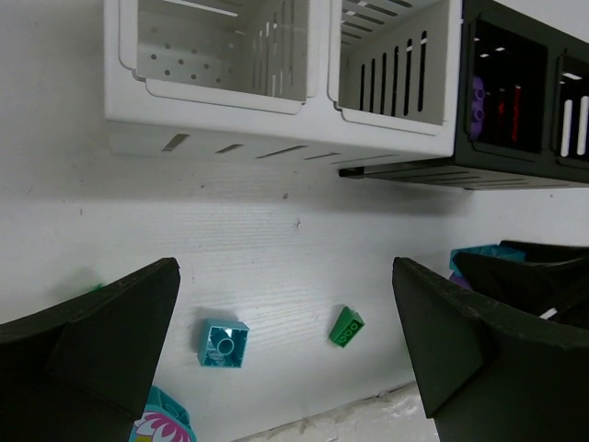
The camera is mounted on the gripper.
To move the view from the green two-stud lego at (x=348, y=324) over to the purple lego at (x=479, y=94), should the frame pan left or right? Right
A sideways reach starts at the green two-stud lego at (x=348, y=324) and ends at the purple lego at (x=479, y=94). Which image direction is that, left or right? Right
